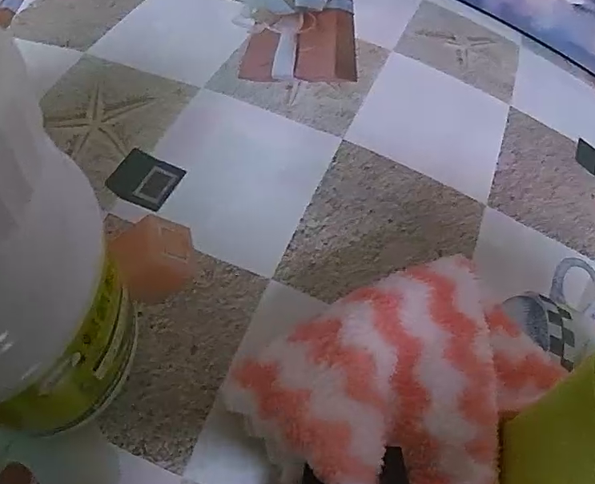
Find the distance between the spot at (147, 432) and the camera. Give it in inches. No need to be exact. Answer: 5
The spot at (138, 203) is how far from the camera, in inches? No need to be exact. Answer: 7
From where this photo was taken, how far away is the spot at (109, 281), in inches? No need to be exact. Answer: 4
